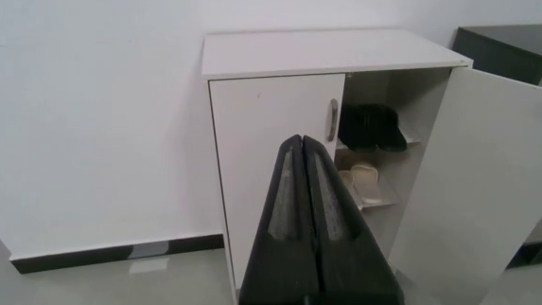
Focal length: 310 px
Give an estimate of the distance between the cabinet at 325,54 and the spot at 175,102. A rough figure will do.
roughly 0.43 metres
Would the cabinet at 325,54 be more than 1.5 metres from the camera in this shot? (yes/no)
no
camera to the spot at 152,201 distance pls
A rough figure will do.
roughly 1.02 metres
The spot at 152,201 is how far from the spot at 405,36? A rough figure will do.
roughly 0.89 metres
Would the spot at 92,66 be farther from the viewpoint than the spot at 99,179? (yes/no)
no
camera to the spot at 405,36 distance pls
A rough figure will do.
roughly 0.76 metres
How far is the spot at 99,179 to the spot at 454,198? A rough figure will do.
roughly 0.98 metres
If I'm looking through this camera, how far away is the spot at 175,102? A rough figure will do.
roughly 0.84 metres
